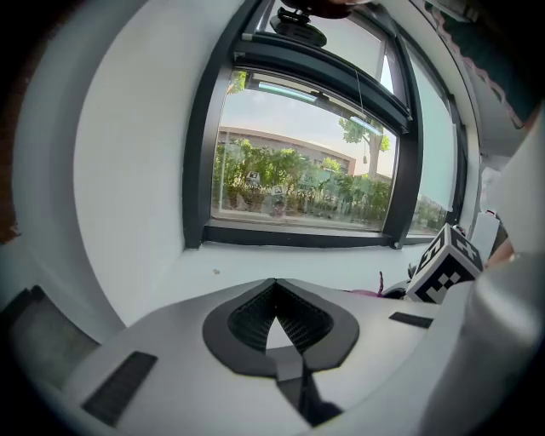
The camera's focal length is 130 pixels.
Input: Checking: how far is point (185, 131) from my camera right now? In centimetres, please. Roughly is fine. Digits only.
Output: 23
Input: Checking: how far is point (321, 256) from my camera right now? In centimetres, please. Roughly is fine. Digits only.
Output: 40
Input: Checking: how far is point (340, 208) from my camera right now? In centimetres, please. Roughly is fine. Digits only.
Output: 54
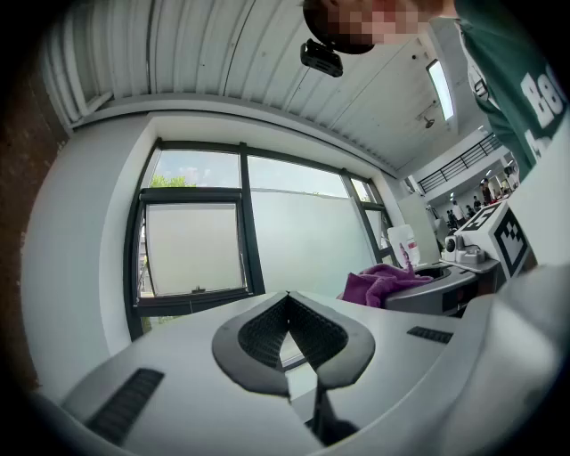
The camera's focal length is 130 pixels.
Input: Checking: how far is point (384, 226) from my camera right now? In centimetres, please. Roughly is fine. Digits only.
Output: 213
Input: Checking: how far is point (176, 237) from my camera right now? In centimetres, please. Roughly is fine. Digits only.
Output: 91
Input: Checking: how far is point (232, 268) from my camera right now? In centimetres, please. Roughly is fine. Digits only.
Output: 106
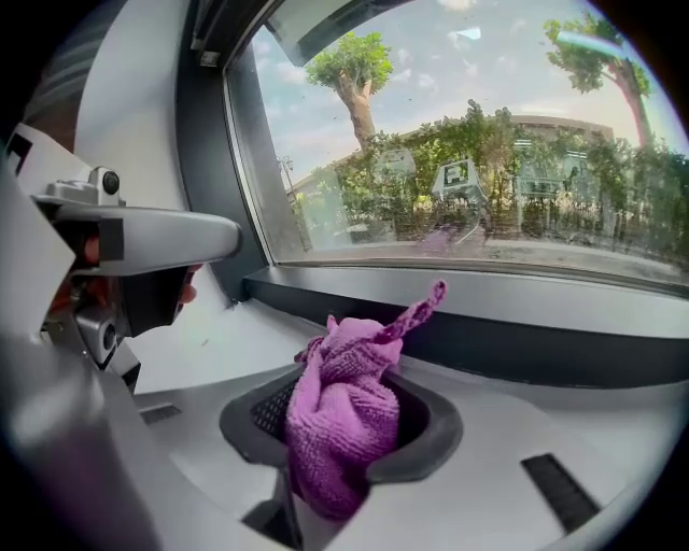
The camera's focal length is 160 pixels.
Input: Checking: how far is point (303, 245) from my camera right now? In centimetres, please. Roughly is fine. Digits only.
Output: 32
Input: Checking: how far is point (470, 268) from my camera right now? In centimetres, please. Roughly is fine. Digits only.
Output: 14
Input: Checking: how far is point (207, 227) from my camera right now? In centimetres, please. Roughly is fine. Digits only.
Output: 8
